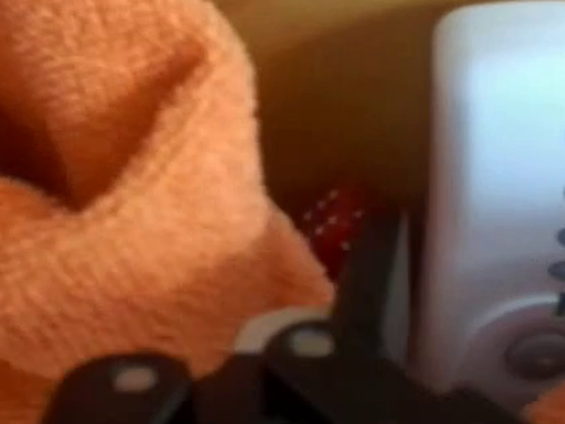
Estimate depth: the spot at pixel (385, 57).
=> about 18.2 centimeters
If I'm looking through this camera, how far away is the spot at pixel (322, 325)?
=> about 12.0 centimeters
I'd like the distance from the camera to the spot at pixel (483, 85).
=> about 15.3 centimeters
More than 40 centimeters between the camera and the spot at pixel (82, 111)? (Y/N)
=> N
